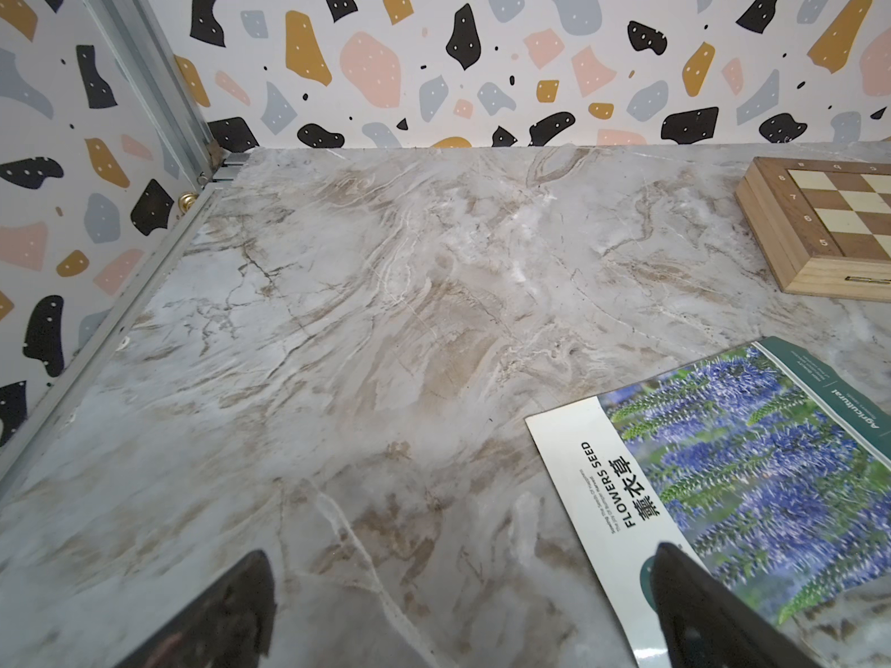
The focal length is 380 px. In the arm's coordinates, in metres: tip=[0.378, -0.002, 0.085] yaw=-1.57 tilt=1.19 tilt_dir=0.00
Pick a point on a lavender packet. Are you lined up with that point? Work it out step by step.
Lavender packet: pixel (748, 467)
Going straight down, the gripper lands at: (467, 617)
Error right in the image ≈ 0.138 m
Error up in the image ≈ 0.057 m
Image right, in the arm's axes = (cos(yaw), sin(yaw)) = (cos(-1.57), sin(-1.57)) = (0.001, -1.000)
Image up, in the arm's axes = (-sin(yaw), cos(yaw)) = (1.000, 0.001)
Move = error right × image right + error up × image up = 0.138 × (0.001, -1.000) + 0.057 × (1.000, 0.001) = (0.057, -0.138) m
Target = tip + move = (0.378, -0.002) + (0.057, -0.138) = (0.435, -0.140) m
Distance to move = √(0.057² + (-0.138)²) = 0.149 m
Lined up (within 0.02 m)? 0.149 ≥ 0.02, so no
